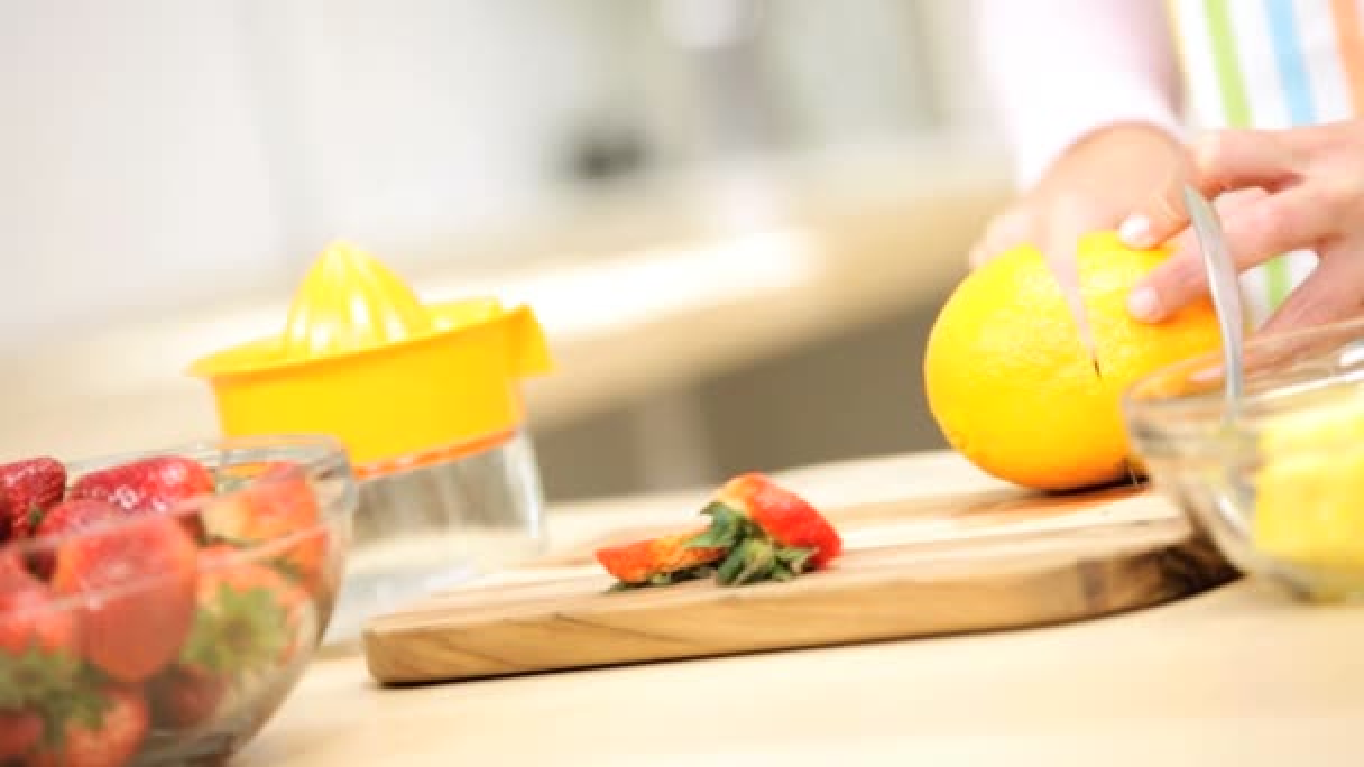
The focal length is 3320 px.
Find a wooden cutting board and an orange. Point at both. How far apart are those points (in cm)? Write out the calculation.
Wooden cutting board: at (835, 602), depth ≈ 87.7 cm
Orange: at (1048, 364), depth ≈ 97.7 cm
Difference in the image plane ≈ 9.2 cm
Depth difference = 97.7 − 87.7 = 10.0 cm
Total distance = √(difference in the image plane² + depth difference²) = √(9.2² + 10.0²) = 13.6 cm
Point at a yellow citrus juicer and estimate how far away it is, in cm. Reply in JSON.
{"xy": [402, 422], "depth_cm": 106.8}
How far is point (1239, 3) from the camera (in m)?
1.232
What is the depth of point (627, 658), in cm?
90.6
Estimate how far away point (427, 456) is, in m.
1.080
